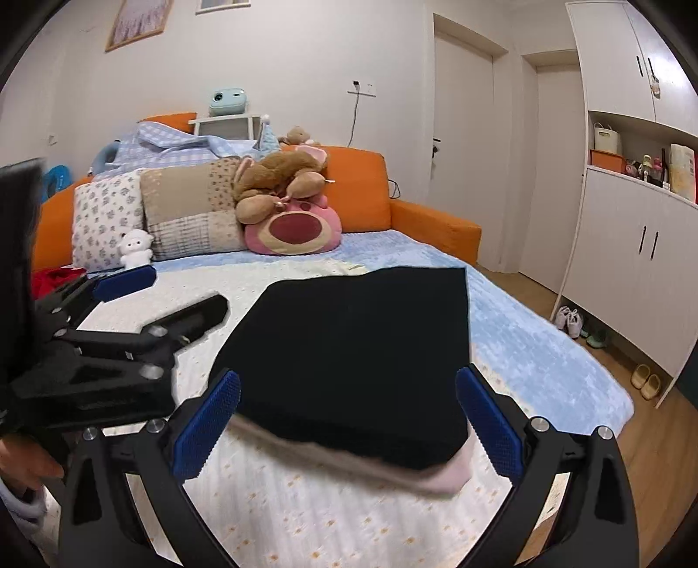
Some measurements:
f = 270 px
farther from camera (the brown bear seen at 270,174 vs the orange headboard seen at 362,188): orange headboard
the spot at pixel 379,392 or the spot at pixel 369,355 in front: spot at pixel 379,392
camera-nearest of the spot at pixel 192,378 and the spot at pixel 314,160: spot at pixel 192,378
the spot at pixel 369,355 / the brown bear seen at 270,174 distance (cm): 82.2
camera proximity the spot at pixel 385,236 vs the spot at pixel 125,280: spot at pixel 125,280
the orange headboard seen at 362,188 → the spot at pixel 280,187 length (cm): 35.7
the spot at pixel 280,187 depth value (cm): 89.4
